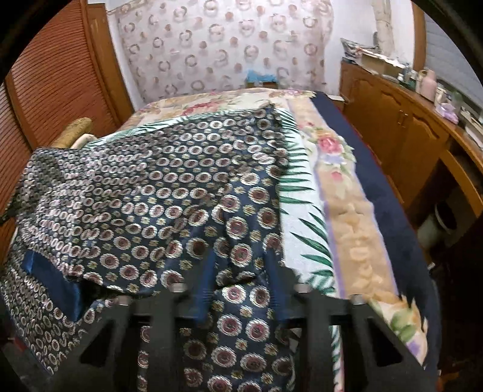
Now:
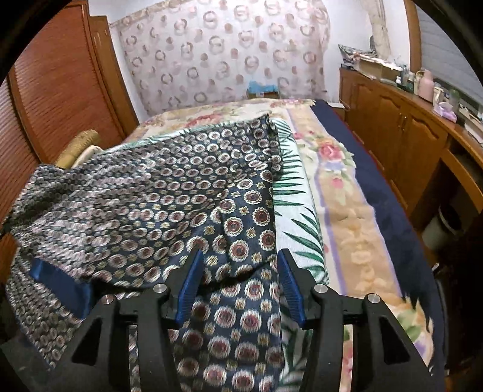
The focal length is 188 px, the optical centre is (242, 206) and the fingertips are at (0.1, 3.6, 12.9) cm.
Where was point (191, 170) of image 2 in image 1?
[189, 160]
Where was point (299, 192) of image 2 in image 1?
[306, 188]
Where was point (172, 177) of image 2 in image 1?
[169, 168]
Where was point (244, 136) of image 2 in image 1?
[248, 126]
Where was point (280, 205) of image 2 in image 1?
[287, 203]
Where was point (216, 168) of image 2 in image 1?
[217, 159]
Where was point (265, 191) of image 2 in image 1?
[271, 188]
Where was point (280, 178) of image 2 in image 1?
[286, 172]
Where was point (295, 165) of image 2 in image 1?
[301, 158]
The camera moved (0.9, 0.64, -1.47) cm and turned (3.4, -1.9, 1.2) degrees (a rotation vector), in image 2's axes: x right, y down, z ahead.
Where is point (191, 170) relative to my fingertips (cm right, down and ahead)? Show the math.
Match in image 1: (189, 160)
Lens distortion: small
Corrected for the turn = (189, 160) rotated by (-3.4, 1.9, -1.2) degrees = (195, 173)
Shift in x = 195 − 191 = 4 px, too small to triangulate
Depth by eye ≈ 24.1 cm
Right of the camera ≈ -6.9 cm
Down from the camera ≈ -4.9 cm
Offset = (right, down, depth) − fingertips = (-6.9, -4.9, 24.1) − (0.1, 3.6, 12.9) = (-7.0, -8.5, 11.2) cm
Would the fingertips close on that exact spot? no
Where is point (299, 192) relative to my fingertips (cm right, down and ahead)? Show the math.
Match in image 1: (306, 188)
Lens distortion: too large to triangulate
Depth by eye ≈ 19.0 cm
Right of the camera ≈ 5.9 cm
Down from the camera ≈ -1.5 cm
Offset = (right, down, depth) − fingertips = (5.9, -1.5, 19.0) − (0.1, 3.6, 12.9) = (5.8, -5.1, 6.1) cm
Would the fingertips close on that exact spot? no
